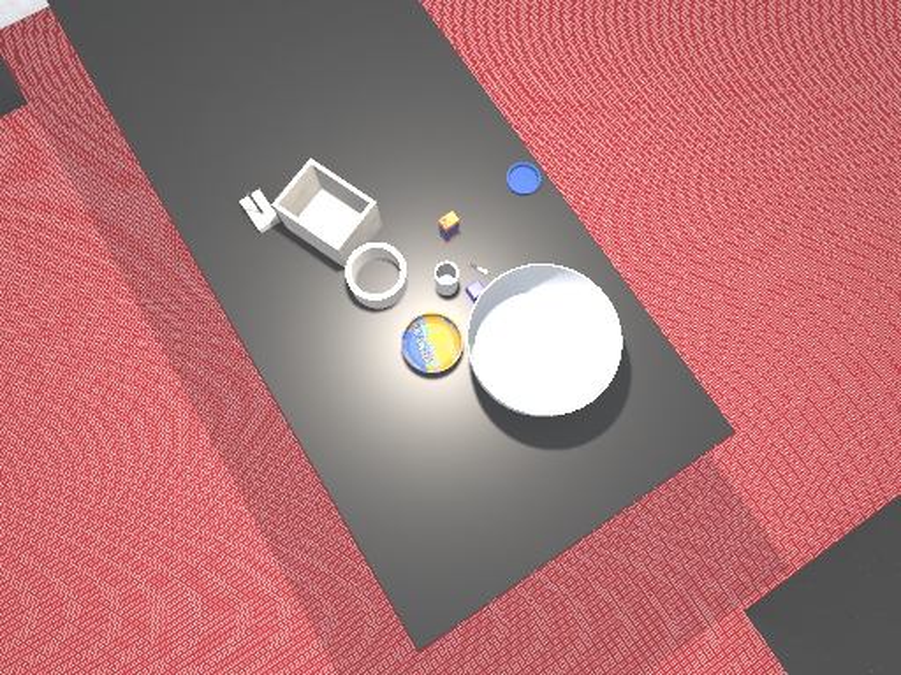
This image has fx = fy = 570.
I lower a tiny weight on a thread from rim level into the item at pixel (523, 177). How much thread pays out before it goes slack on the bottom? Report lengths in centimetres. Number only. 0.8
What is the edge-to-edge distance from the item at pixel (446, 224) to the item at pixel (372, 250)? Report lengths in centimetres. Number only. 7.8
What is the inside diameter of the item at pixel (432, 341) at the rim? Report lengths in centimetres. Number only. 9.0
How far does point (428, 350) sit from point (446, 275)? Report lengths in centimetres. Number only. 12.6
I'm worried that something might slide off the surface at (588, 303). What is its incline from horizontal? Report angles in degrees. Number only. 81
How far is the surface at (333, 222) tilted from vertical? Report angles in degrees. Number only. 90
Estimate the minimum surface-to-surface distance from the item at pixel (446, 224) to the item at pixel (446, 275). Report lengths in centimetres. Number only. 5.3
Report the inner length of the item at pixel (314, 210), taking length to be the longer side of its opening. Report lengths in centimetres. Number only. 11.2
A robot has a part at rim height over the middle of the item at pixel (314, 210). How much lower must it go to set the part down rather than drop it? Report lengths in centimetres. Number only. 7.9
